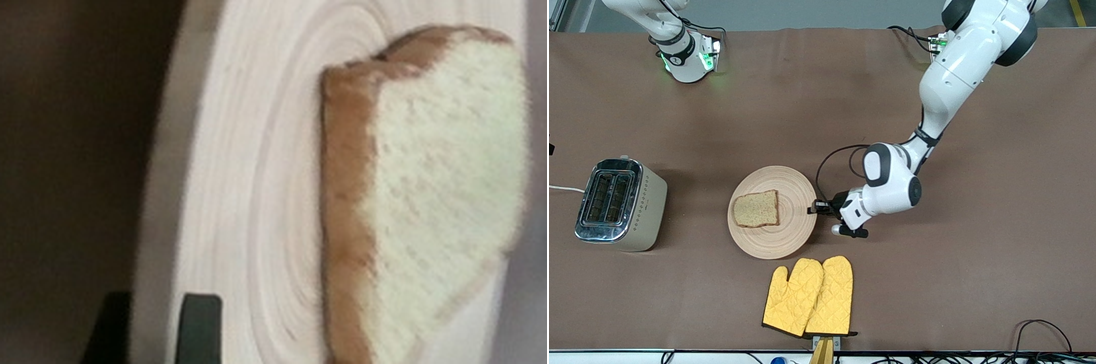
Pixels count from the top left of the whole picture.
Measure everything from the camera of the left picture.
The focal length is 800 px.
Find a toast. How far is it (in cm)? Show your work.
Position in the image: (433, 186)
Edge pixels: (423, 27), (423, 344)
Size in the image = 344 - 27 = 317 px
Actual size: about 11.6 cm
Distance = focal length * actual size / size in the image = 800 * 11.6 / 317 = 29.3 cm
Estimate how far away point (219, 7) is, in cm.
14.9
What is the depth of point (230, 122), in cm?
20.9
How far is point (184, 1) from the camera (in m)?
0.234
